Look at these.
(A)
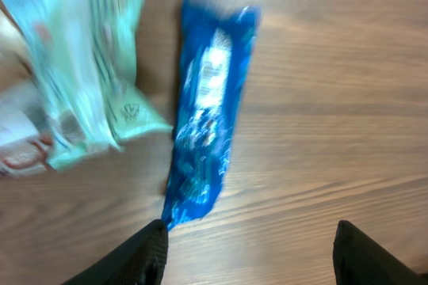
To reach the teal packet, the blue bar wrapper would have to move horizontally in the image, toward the left.
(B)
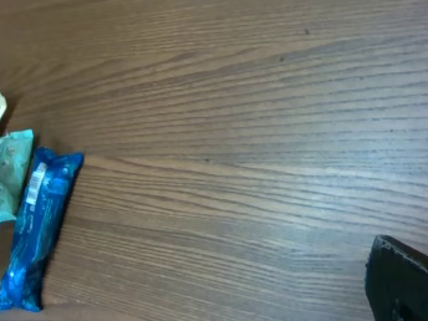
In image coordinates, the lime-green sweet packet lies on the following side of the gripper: left.
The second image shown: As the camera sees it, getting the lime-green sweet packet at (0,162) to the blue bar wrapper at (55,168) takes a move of 0.075 m right, 0.004 m down and 0.026 m back.
